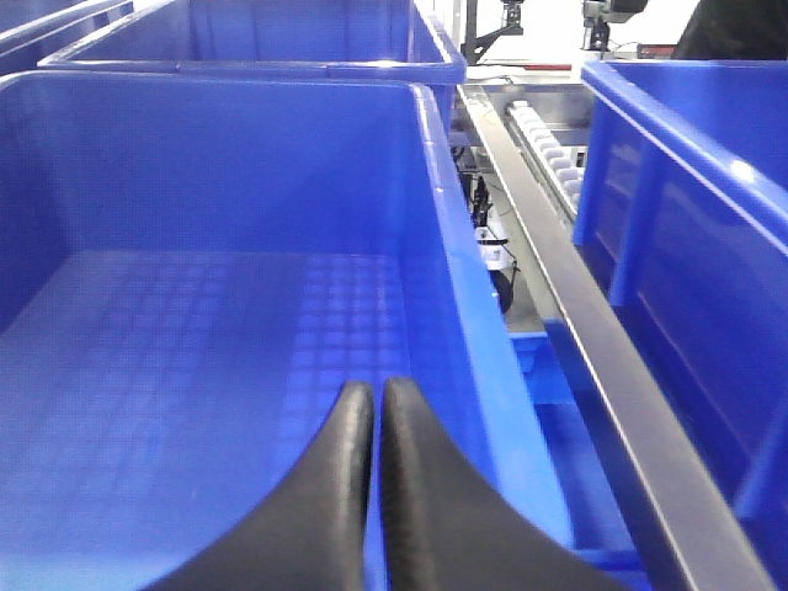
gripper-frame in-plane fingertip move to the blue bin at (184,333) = left: 14cm; down: 14cm
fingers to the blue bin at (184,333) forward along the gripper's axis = 31cm
